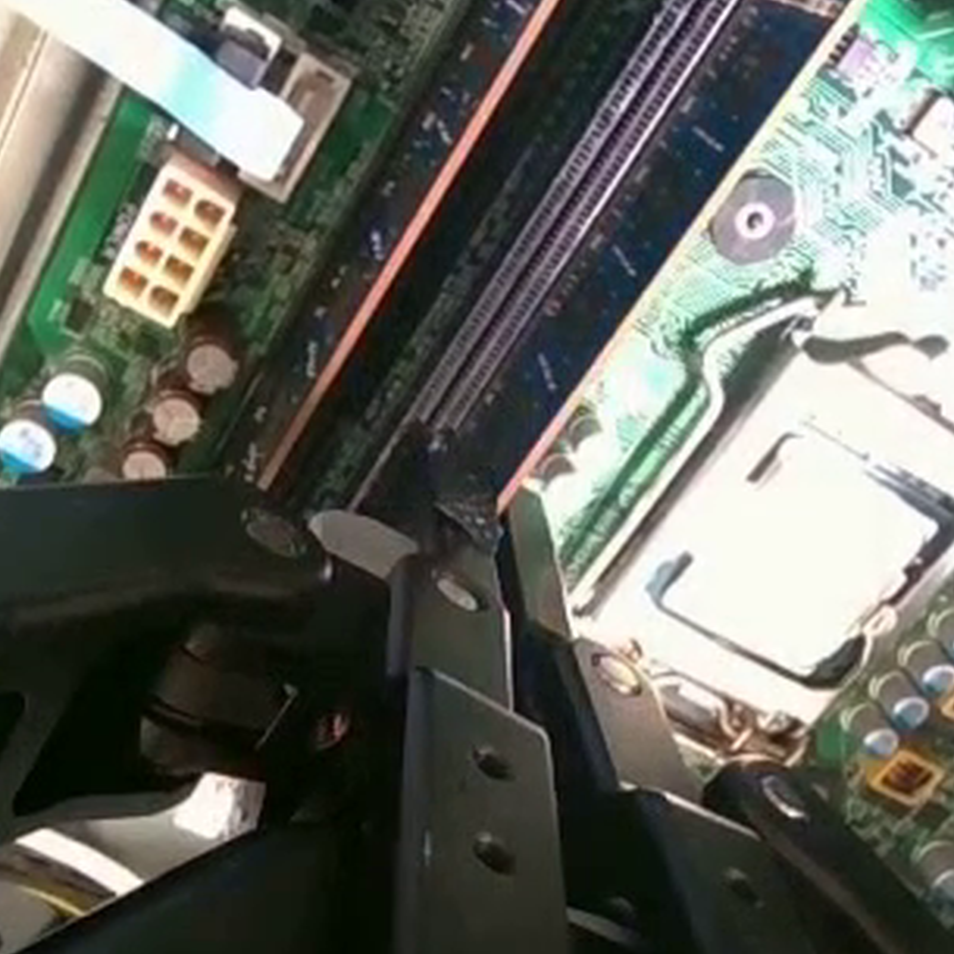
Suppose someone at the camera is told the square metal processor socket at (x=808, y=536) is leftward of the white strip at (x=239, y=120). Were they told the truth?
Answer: no
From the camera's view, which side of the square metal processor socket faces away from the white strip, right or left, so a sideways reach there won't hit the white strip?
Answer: right
